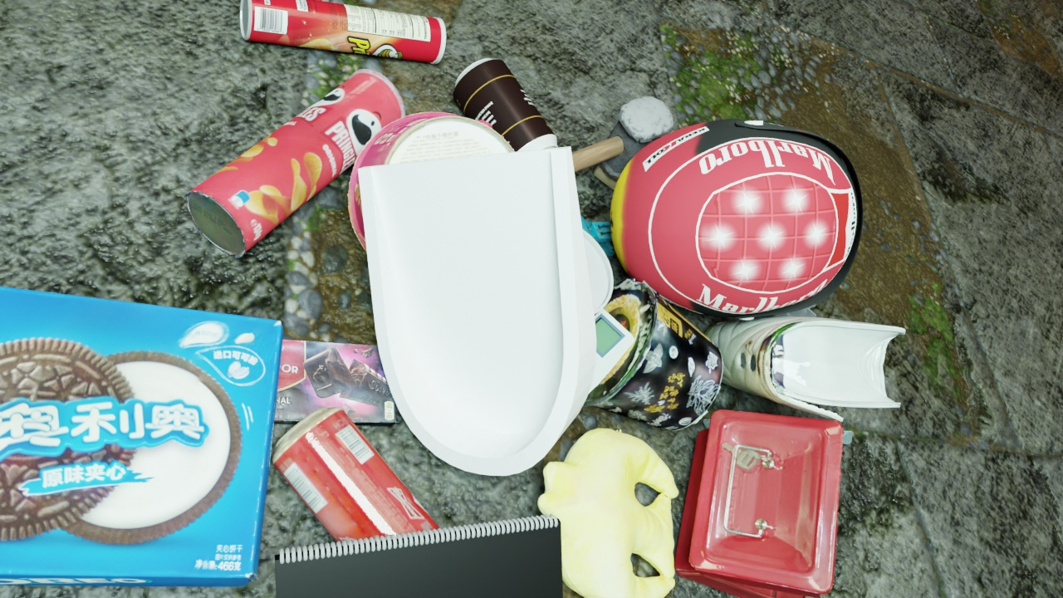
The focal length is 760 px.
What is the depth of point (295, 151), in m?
0.68
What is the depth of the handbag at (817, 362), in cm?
77.9
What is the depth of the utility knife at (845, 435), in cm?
87.1
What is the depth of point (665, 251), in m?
0.91
